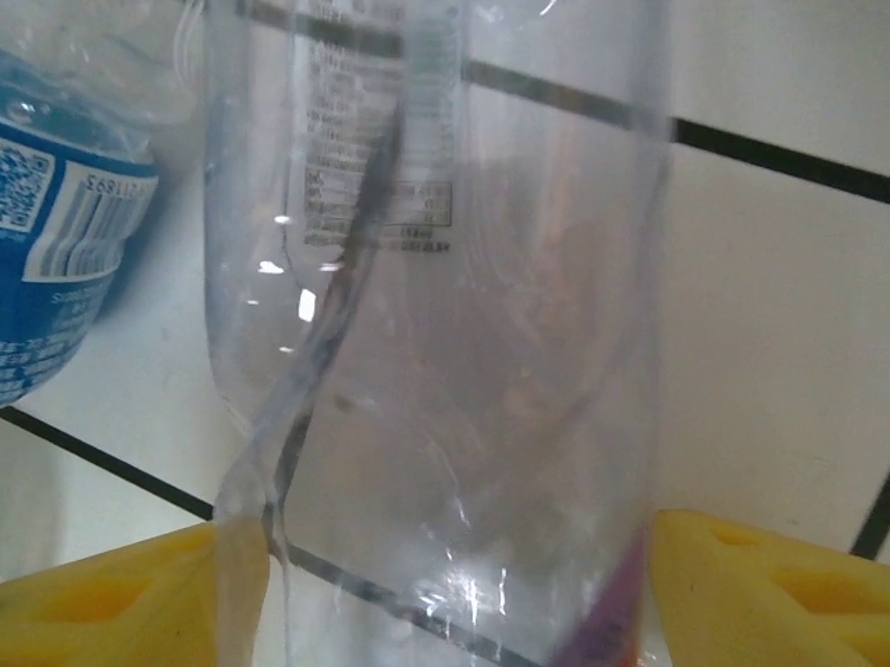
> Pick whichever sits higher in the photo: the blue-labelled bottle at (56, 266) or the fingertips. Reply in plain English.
The blue-labelled bottle at (56, 266) is higher in the photo.
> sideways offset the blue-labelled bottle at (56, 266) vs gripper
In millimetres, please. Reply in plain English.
The lateral move that lines the hand up with the blue-labelled bottle at (56, 266) is 62 millimetres left.
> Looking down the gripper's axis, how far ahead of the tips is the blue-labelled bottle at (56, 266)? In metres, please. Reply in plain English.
The axial distance from the jaws to the blue-labelled bottle at (56, 266) is 0.012 metres.
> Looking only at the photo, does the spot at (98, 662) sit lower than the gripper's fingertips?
Yes.
